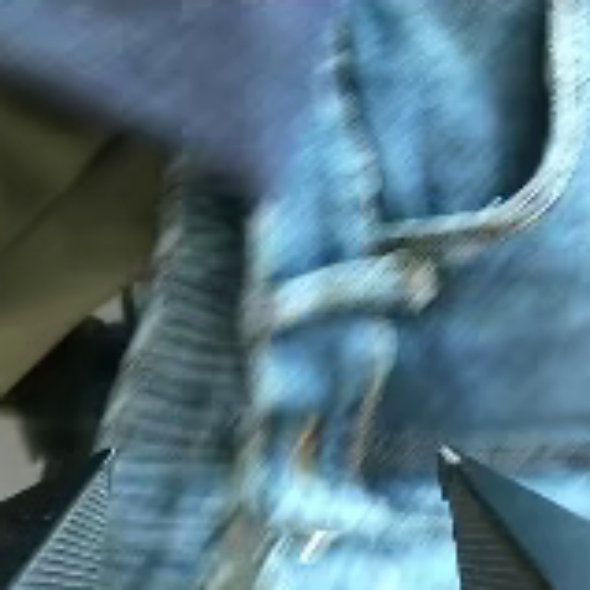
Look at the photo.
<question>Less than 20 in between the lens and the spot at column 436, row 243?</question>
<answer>yes</answer>
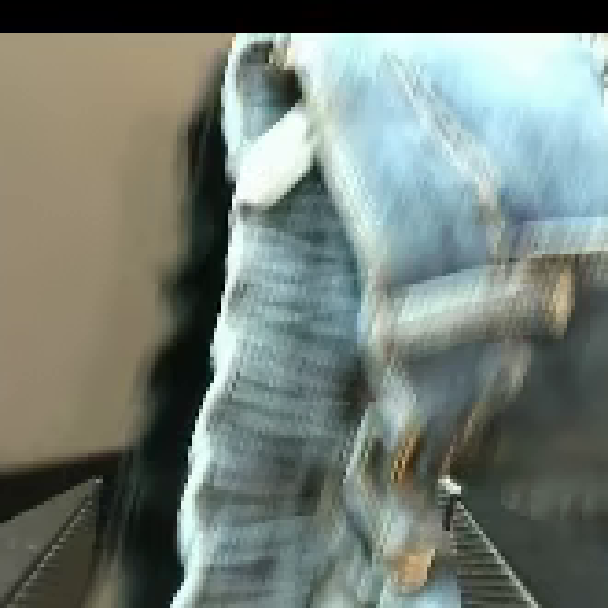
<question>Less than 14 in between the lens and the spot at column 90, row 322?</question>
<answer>yes</answer>
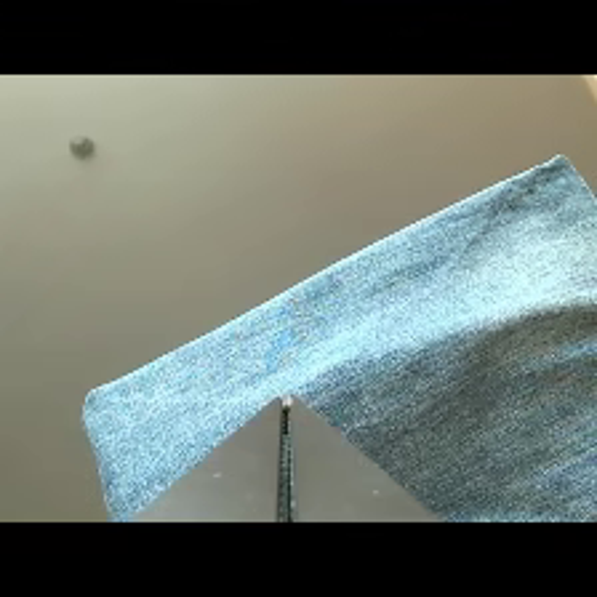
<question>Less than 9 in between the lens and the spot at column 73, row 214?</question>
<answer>no</answer>
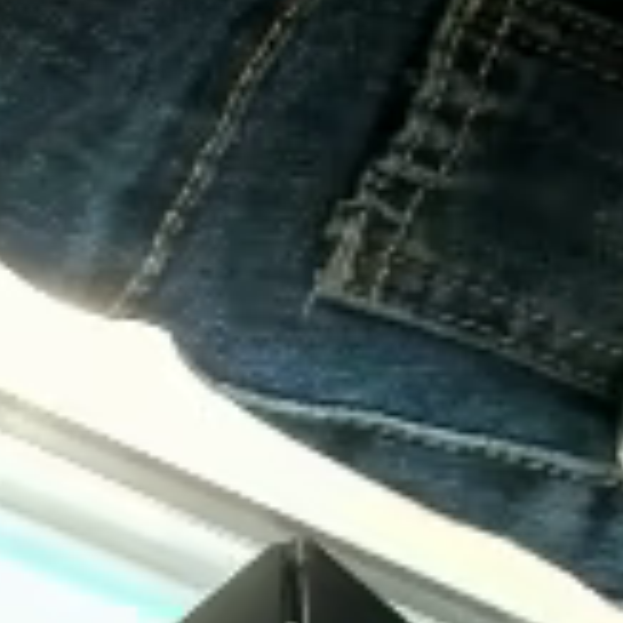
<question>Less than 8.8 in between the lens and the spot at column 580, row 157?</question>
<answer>yes</answer>
